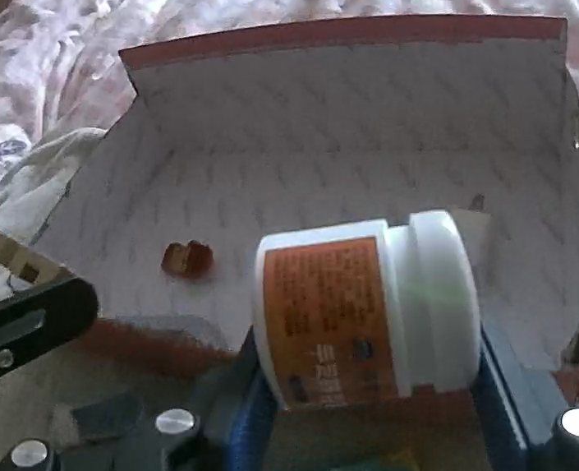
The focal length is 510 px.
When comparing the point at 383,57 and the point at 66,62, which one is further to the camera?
the point at 66,62

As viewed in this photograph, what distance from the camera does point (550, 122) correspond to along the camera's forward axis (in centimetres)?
23.7

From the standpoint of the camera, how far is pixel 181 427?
0.079 metres

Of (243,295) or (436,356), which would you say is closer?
(436,356)

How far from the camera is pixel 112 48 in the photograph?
0.619m

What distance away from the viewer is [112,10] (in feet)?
2.309

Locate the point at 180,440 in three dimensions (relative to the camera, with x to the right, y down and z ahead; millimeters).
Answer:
(-18, 33, 76)

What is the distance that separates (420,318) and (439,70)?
19.0 cm

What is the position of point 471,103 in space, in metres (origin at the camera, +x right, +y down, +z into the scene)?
(0.096, -0.070, 0.250)

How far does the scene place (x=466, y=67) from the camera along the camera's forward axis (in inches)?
9.14

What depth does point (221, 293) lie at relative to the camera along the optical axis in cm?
26.1

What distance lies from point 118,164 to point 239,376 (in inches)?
10.26

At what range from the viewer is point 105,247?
315mm

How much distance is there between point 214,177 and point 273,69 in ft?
0.281

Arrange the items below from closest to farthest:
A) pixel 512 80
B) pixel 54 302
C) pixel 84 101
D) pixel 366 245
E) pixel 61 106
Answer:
pixel 366 245 → pixel 54 302 → pixel 512 80 → pixel 84 101 → pixel 61 106

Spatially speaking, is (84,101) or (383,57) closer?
(383,57)

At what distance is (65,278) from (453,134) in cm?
21.8

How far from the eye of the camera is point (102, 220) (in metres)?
0.312

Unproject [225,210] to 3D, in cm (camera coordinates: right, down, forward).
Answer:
(-3.9, -1.5, 30.4)

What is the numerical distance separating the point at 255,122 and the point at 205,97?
0.037 m

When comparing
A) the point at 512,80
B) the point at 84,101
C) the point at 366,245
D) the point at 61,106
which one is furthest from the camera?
the point at 61,106

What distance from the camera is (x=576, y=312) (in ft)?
0.600

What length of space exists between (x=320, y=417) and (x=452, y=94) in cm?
17.4
